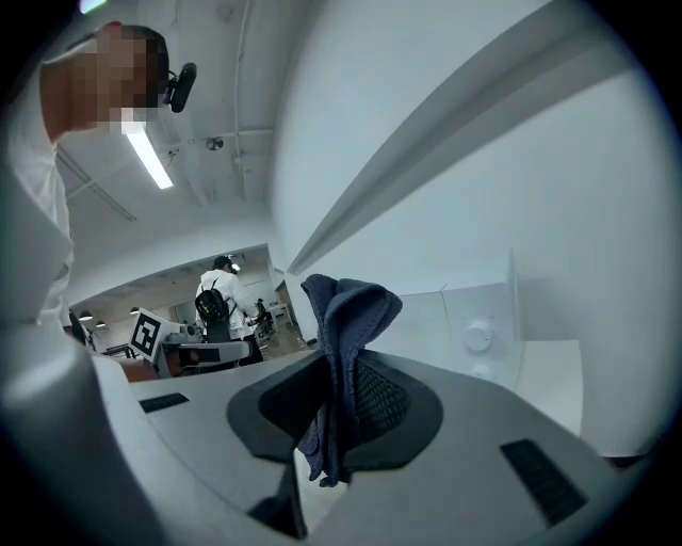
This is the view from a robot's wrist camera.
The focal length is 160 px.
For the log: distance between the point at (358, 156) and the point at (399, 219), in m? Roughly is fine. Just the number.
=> 0.35
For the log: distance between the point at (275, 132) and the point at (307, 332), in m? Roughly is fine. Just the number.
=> 3.20
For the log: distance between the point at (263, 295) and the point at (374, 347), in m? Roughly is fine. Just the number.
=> 4.85
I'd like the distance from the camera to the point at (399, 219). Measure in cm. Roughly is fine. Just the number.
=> 74
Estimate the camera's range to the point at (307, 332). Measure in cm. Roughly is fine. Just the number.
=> 291
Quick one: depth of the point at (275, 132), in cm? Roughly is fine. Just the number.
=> 156
